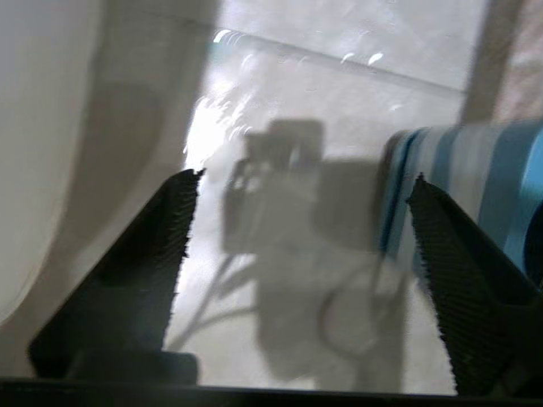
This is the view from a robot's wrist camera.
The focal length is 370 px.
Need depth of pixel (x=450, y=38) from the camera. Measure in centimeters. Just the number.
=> 29.9
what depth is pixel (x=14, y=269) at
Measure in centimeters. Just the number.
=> 27.7
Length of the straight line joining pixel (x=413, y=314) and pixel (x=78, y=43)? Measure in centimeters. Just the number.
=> 36.2
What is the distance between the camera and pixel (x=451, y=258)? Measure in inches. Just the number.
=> 3.7
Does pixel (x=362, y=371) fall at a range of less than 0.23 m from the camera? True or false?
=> False.
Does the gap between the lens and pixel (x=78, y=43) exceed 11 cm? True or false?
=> True.
